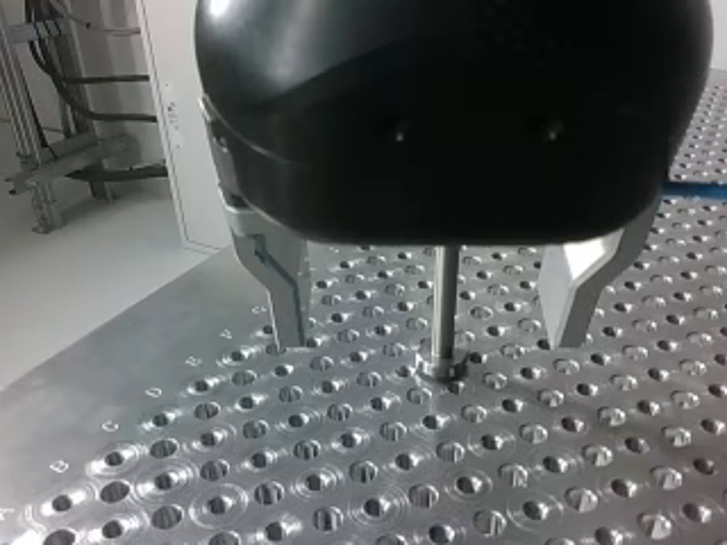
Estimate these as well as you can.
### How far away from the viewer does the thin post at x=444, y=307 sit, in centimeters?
23.7 cm

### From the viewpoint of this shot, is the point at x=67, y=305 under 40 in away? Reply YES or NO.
NO

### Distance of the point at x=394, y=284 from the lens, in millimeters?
305 mm

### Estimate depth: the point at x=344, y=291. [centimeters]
30.0 cm

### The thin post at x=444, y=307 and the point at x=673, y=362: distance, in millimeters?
90 mm

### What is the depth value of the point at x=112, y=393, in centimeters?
24.3 cm

